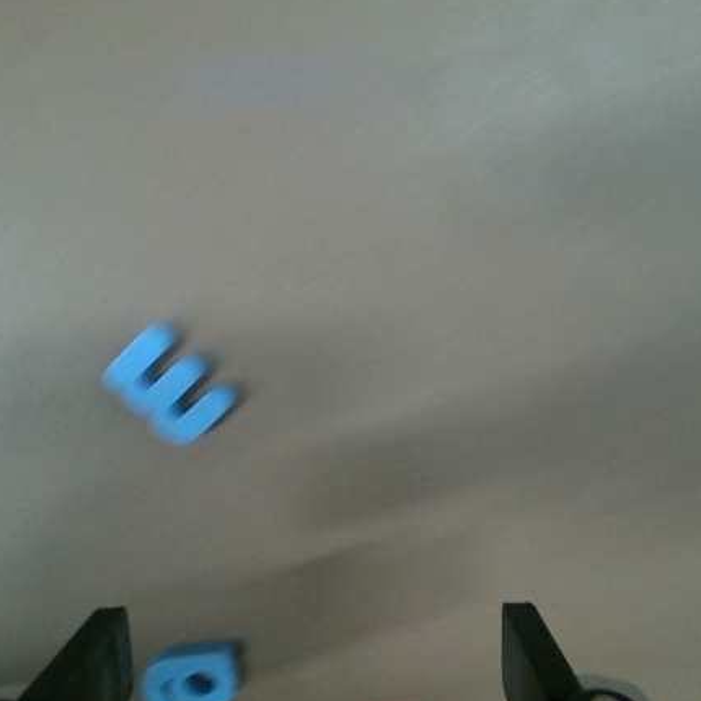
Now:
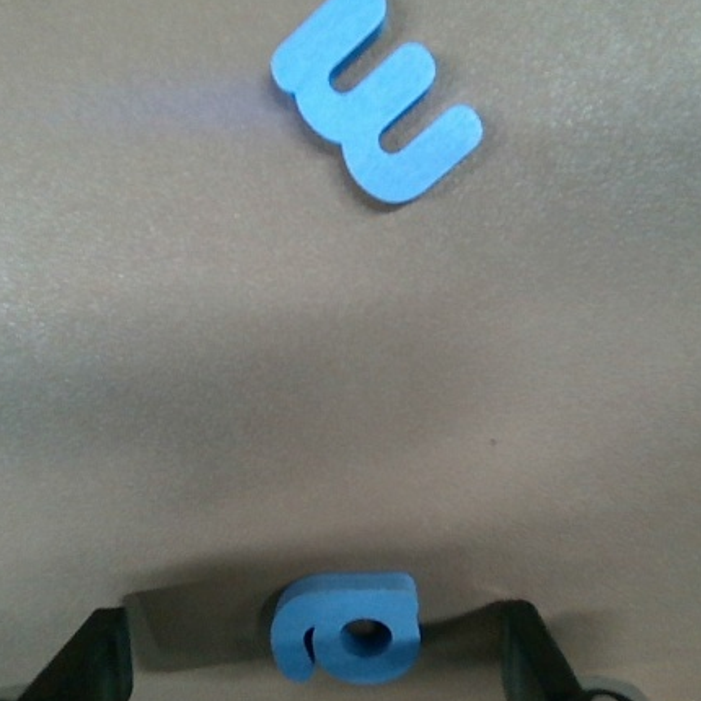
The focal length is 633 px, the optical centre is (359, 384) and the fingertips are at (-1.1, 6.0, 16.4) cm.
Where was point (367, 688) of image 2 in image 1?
out of view
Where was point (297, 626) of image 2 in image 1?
[160, 679]
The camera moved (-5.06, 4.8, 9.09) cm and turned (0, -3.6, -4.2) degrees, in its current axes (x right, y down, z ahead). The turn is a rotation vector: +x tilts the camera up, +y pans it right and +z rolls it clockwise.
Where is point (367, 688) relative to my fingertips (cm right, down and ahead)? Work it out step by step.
In image 1: out of view, so can't triangulate
Depth ≈ 14.9 cm
Right of the camera = (x - centre x) · depth / focal length = (367 - 359) · 14.9 / 633 = 0.2 cm
Down from the camera = (y - centre y) · depth / focal length = (688 - 384) · 14.9 / 633 = 7.2 cm
Offset = (right, down, depth) - fingertips = (0.2, 7.2, 14.9) - (-1.1, 6.0, 16.4) = (1.3, 1.2, -1.5) cm
Between the fingers? maybe
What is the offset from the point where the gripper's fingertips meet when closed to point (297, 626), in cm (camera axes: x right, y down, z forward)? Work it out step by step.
In image 1: (160, 679)
Lens distortion: small
Corrected for the turn = (160, 679) rotated by (0, 3.6, 4.2) degrees = (182, 660)
Shift in x = 182 - 297 = -115 px
Pixels from centre = 182 - 359 = -177 px
Depth = (focal length · move right - pixels from centre · move ahead) / shift = (633 · (-5.06) - (-177) · 9.09) / (-115) = (-3202.98 - (-1608.93)) / (-115) = -1594.05 / (-115) = 13.9 cm
Right of the camera = (x - centre x) · depth / focal length = (297 - 359) · 13.9 / 633 = -1.4 cm
Down from the camera = (y - centre y) · depth / focal length = (626 - 384) · 13.9 / 633 = 5.3 cm
Offset = (right, down, depth) - fingertips = (-1.4, 5.3, 13.9) - (-1.1, 6.0, 16.4) = (-0.3, -0.7, -2.5) cm
Between the fingers? yes
